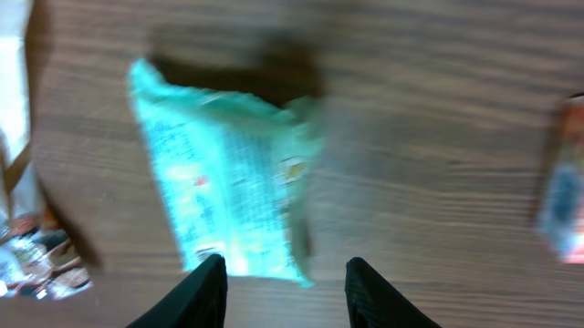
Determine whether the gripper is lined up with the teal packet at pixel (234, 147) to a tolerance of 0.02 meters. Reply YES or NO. NO
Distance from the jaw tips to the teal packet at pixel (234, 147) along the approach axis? about 0.032 meters
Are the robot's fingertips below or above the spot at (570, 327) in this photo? above
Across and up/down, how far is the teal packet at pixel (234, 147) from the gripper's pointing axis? 0.021 meters left, 0.030 meters up
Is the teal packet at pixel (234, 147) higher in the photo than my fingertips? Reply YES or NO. YES
